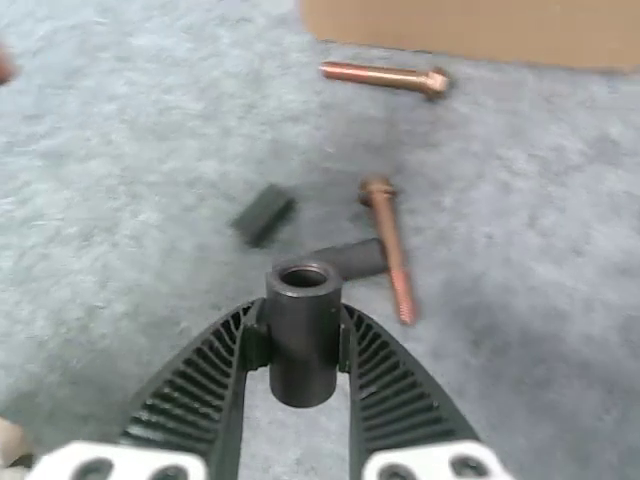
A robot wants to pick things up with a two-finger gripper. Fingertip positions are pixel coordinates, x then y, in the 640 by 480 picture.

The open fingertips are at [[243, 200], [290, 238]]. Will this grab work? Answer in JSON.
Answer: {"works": true}

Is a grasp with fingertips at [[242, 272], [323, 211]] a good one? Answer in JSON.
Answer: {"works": false, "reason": "slips"}

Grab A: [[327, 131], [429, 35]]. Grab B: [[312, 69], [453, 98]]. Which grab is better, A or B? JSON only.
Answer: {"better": "B", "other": "slips"}

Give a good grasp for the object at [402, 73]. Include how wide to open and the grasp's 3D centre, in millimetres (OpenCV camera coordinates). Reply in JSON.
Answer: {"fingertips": [[376, 97], [390, 66]], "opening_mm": 24, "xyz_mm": [32, -94, 268]}

